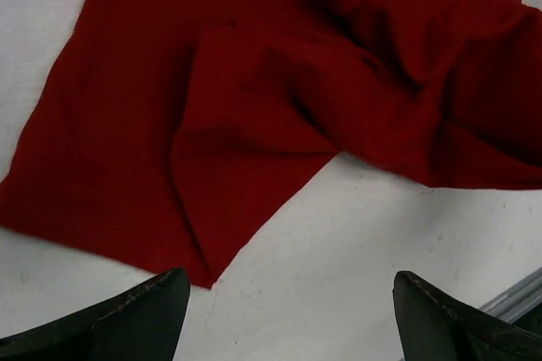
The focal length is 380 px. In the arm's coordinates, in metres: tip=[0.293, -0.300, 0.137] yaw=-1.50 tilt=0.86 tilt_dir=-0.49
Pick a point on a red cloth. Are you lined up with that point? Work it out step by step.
Red cloth: at (186, 115)
Going straight down, the gripper lands at: (205, 235)
Offset right in the image ≈ -0.014 m
Offset up in the image ≈ 0.070 m
Image right, in the arm's axes = (cos(yaw), sin(yaw)) = (cos(-1.50), sin(-1.50)) = (0.071, -0.997)
Image up, in the arm's axes = (-sin(yaw), cos(yaw)) = (0.997, 0.071)
Move = offset right × image right + offset up × image up = -0.014 × (0.071, -0.997) + 0.070 × (0.997, 0.071) = (0.069, 0.019) m
Goal = tip + move = (0.293, -0.300) + (0.069, 0.019) = (0.362, -0.281) m
Distance to move = √(0.069² + 0.019²) = 0.072 m
Lined up (within 0.02 m)? 0.072 ≥ 0.02, so no
